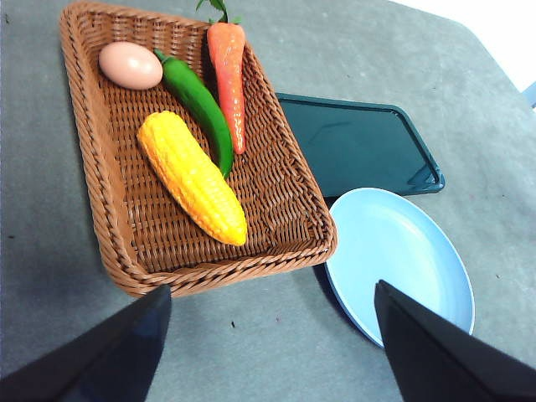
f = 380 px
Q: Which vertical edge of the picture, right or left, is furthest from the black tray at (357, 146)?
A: Left.
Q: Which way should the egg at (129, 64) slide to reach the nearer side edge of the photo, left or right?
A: Left.
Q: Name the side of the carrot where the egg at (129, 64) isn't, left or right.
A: Right.
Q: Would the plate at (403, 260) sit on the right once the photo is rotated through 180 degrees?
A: No.
